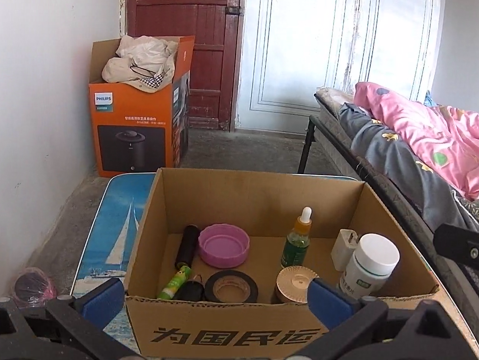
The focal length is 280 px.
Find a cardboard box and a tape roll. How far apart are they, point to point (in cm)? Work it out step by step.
Cardboard box: pixel (252, 330), depth ≈ 23.0 cm
Tape roll: pixel (231, 287), depth ≈ 34.8 cm
Gap in the image plane ≈ 1.4 cm
Depth gap = 34.8 − 23.0 = 11.8 cm
Total distance = √(gap in the image plane² + depth gap²) = √(1.4² + 11.8²) = 11.9 cm
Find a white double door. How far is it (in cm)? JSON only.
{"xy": [339, 42], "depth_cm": 160.4}
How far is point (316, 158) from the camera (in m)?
1.756
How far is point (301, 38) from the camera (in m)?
1.619
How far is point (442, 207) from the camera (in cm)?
46.9
